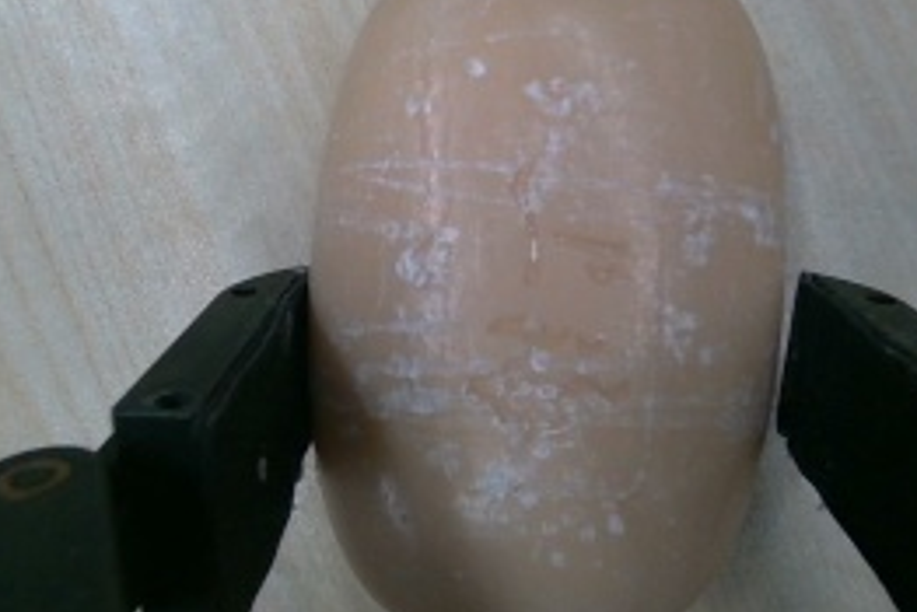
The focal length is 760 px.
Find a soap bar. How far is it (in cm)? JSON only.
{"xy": [547, 278], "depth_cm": 7.3}
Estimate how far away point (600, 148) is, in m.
0.074
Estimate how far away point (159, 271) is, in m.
0.112
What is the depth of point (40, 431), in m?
0.113
